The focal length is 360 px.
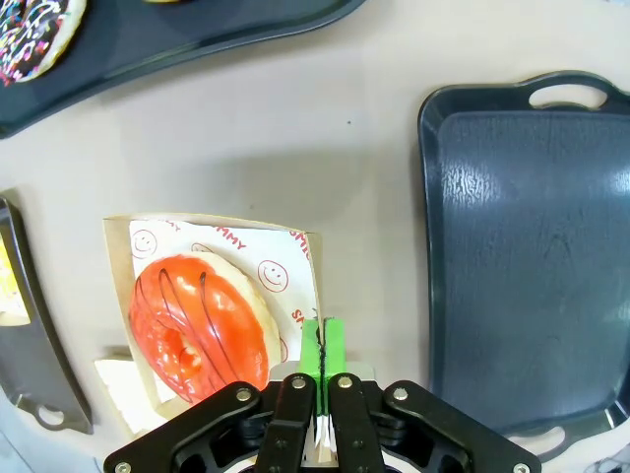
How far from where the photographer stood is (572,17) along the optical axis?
0.712ft

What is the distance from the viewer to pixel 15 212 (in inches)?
13.86

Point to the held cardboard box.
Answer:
(116,277)

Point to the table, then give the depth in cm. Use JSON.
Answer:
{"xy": [374, 118], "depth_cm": 27.7}

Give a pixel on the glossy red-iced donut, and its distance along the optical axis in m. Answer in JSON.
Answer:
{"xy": [198, 330], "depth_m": 0.149}

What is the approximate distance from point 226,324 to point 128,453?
3.13 inches

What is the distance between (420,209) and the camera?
292 millimetres

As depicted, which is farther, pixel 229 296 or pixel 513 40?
pixel 513 40

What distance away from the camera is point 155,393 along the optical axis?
0.626 ft

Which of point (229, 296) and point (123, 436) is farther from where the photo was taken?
point (123, 436)

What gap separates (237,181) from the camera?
308 millimetres

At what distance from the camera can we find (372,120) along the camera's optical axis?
0.909 feet

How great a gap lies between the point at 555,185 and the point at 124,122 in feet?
1.346

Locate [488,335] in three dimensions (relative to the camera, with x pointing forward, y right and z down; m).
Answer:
(0.307, 0.165, 0.087)

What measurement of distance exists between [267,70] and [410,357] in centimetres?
29.7

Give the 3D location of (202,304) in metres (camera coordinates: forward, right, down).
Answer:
(0.146, -0.049, 0.026)

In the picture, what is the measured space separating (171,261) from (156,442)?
93mm

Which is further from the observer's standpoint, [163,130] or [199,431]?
[163,130]

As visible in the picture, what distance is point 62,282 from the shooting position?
376mm

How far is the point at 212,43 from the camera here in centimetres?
25.9
